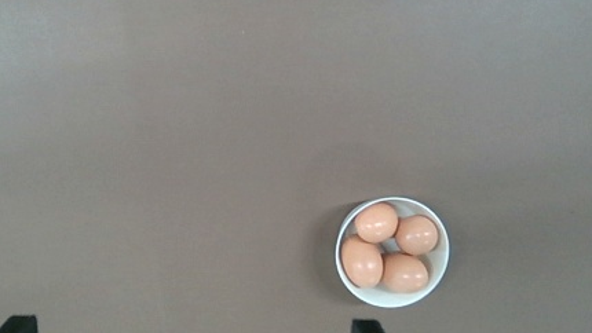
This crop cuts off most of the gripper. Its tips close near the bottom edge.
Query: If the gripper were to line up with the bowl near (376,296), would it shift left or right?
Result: right
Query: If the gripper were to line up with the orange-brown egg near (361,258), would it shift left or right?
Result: right
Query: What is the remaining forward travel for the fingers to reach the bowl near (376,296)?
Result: 375 millimetres
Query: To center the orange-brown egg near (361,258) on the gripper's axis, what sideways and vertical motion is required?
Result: right 145 millimetres and down 109 millimetres
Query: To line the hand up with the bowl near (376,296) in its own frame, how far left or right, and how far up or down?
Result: right 163 millimetres and down 152 millimetres
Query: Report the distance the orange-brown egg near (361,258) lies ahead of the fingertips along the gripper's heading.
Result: 374 millimetres
